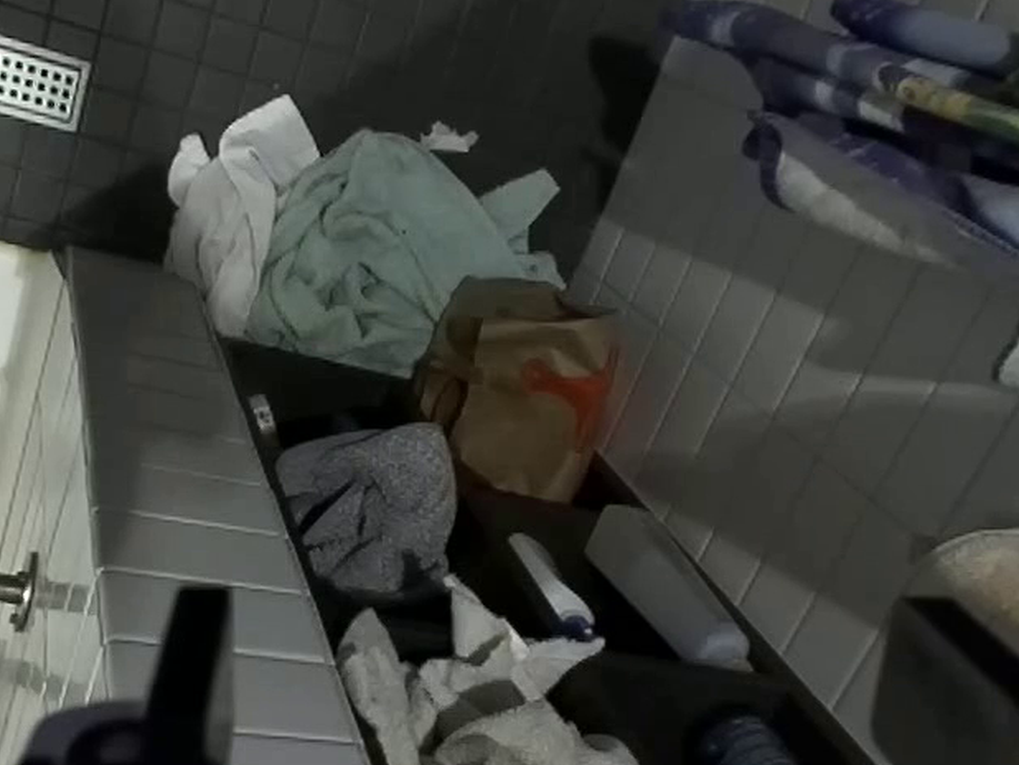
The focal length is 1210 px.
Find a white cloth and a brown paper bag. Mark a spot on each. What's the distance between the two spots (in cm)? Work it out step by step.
White cloth: pixel (225, 188), depth ≈ 131.7 cm
Brown paper bag: pixel (516, 366), depth ≈ 121.6 cm
Gap in the image plane ≈ 36.7 cm
Depth gap = 131.7 - 121.6 = 10.1 cm
Distance = √(gap in the image plane² + depth gap²) = √(36.7² + 10.1²) = 38.1 cm
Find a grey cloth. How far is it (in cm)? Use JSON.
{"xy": [371, 477], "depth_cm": 104.4}
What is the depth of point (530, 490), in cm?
124.3
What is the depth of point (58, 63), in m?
1.247
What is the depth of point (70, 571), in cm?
81.6
